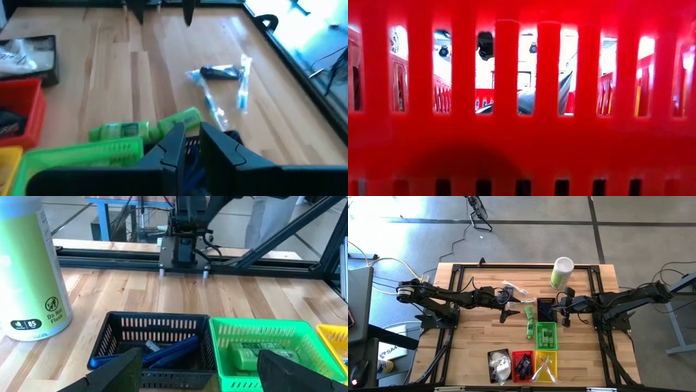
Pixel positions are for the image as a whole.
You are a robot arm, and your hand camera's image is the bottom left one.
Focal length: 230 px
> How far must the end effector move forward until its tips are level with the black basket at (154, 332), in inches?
9.4in.
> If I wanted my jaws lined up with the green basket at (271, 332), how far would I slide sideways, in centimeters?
13.1cm to the right, more or less.
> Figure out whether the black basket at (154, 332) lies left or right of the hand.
Confirmed: left.
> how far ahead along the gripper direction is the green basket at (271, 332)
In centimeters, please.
About 23.3cm along the axis.
